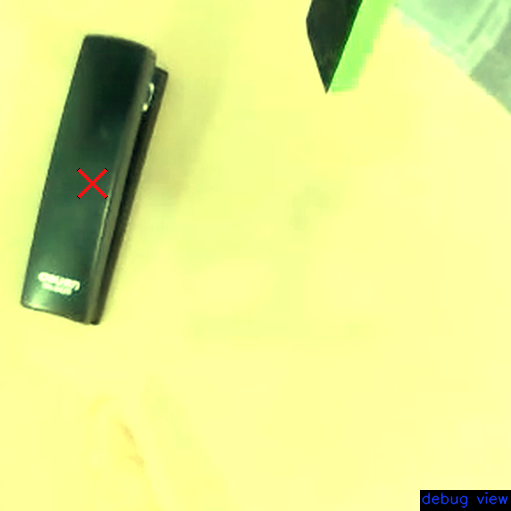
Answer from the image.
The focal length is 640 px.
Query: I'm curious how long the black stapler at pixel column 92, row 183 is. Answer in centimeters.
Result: 10.9
